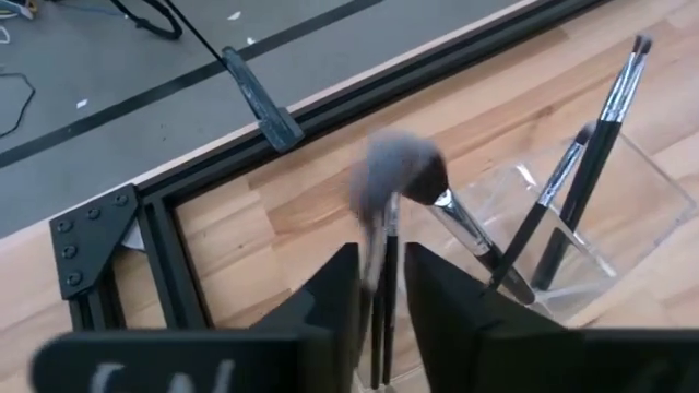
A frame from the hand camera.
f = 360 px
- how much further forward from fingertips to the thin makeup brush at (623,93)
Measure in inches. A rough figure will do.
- 3 in
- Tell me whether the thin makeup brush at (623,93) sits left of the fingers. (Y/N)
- N
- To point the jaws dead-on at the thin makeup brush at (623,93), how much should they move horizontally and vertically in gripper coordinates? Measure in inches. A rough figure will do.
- 5 in right, 2 in up
